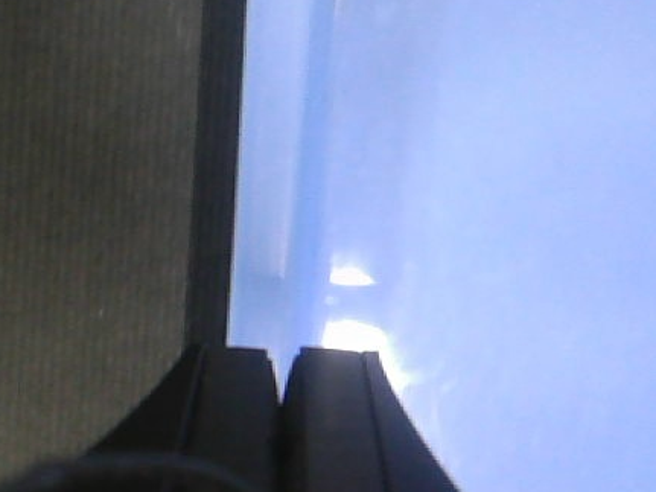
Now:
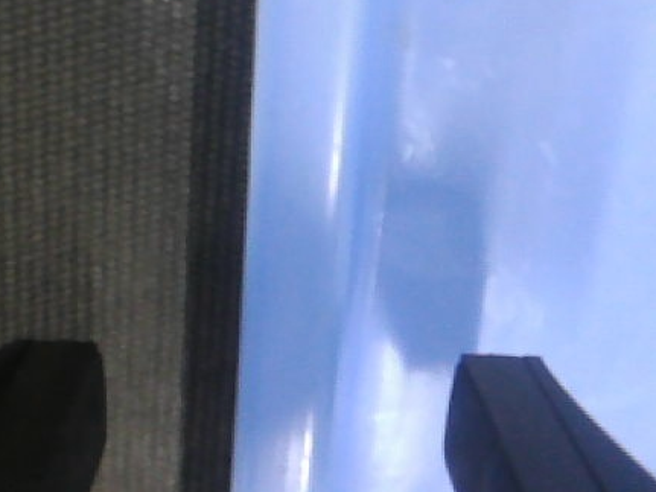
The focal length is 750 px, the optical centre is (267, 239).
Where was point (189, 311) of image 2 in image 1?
[196, 204]
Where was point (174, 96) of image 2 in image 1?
[187, 51]
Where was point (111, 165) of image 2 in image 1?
[143, 97]
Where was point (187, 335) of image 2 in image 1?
[195, 223]
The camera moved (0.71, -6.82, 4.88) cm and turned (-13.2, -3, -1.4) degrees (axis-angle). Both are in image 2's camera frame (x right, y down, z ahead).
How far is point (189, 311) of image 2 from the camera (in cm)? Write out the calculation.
In image 1: (196, 204)
Lens distortion: small
Corrected for the turn = (196, 204) rotated by (13.2, 3, 1.4) degrees = (237, 25)
Shift in y = 25 - 311 = -286 px
Pixels from centre = 25 - 239 = -214 px
Depth = (focal length * move down - pixels from centre * move ahead) / shift = (750 * (-6.82) - (-214) * 4.88) / (-286) = (-5115 - (-1044.32)) / (-286) = -4070.68 / (-286) = 14.2 cm
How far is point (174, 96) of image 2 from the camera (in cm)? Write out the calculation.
In image 1: (187, 51)
Lens distortion: small
Corrected for the turn = (187, 51) rotated by (13.2, 3, 1.4) degrees = (228, -148)
Shift in y = -148 - 96 = -244 px
Pixels from centre = -148 - 239 = -387 px
Depth = (focal length * move down - pixels from centre * move ahead) / shift = (750 * (-6.82) - (-387) * 4.88) / (-244) = (-5115 - (-1888.56)) / (-244) = -3226.44 / (-244) = 13.2 cm
